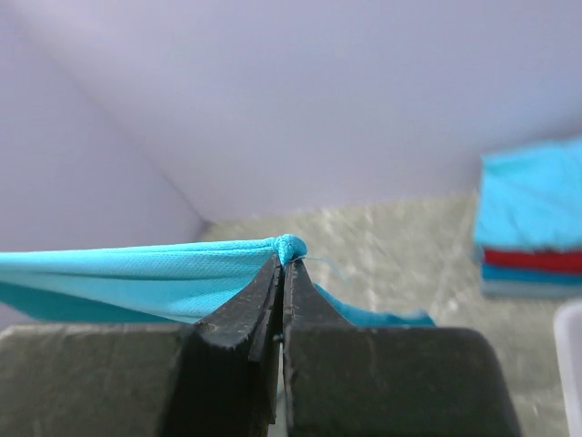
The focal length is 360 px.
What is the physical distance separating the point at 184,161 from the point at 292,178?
31.4 cm

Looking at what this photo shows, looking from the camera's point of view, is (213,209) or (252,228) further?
(213,209)

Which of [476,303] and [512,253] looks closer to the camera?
[512,253]

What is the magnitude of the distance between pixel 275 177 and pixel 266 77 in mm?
280

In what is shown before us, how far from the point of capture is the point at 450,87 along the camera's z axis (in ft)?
1.980

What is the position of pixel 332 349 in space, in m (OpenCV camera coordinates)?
(0.003, 0.012, 0.032)

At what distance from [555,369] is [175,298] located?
0.543 metres

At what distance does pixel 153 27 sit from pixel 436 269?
2.343ft

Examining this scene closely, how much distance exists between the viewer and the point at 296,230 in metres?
0.935

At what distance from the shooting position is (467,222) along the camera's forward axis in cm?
70.7

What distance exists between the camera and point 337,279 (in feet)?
2.509

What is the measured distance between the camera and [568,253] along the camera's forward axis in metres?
0.500

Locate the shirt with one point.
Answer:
(136, 278)

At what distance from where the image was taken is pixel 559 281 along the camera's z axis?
520 mm

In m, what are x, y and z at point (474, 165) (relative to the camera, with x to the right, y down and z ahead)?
(0.349, -0.102, 0.706)

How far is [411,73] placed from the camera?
60.5cm

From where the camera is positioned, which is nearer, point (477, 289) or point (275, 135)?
point (477, 289)

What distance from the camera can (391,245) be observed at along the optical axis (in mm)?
758
